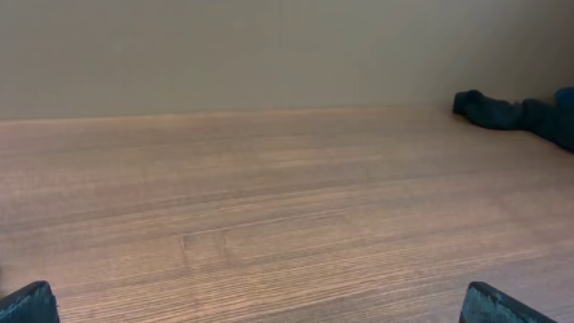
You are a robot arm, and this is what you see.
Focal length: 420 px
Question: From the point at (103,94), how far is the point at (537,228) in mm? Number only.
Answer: 559

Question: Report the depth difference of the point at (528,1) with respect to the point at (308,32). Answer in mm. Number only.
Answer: 125

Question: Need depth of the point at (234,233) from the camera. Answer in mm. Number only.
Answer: 396

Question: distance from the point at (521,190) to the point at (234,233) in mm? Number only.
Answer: 377

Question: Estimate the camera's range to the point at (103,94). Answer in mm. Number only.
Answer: 563

